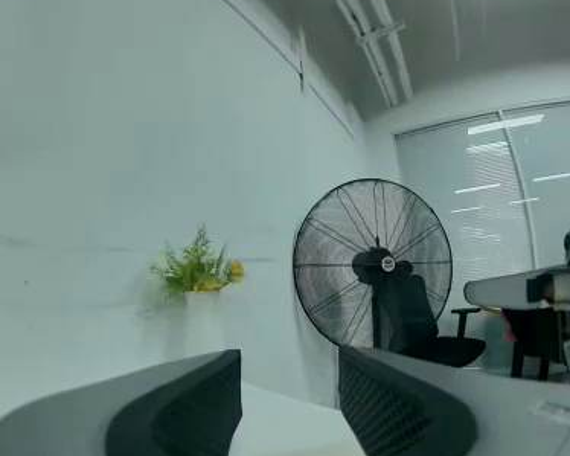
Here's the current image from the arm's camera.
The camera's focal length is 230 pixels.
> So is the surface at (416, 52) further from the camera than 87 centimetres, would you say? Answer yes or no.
Yes
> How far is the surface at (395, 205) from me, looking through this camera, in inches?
The surface at (395, 205) sits about 39.7 inches away.
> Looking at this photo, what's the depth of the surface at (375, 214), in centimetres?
100.8 centimetres, roughly.
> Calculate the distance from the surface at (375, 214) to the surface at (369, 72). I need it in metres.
Close to 2.313 metres.
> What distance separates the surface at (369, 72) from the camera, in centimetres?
The depth is 236.6 centimetres.
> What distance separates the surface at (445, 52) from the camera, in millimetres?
The surface at (445, 52) sits about 1854 millimetres away.
